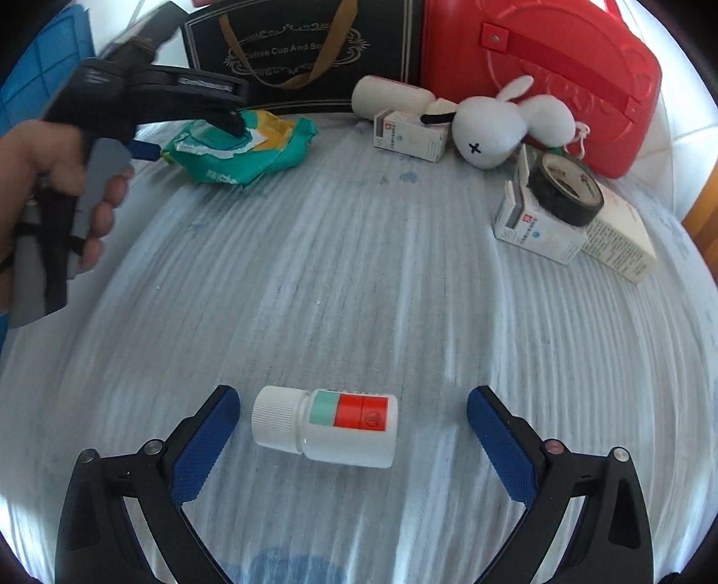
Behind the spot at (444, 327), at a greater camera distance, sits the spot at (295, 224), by 1.5 inches.
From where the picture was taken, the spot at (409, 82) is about 8.9 inches away.
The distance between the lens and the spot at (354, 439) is 3.2 inches.
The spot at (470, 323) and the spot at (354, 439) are 3.3 inches apart.
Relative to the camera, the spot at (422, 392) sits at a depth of 4.5 inches.
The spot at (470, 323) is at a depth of 5.1 inches.
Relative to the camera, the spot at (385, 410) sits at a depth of 3.4 inches.
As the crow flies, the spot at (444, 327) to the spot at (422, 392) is 1.4 inches.
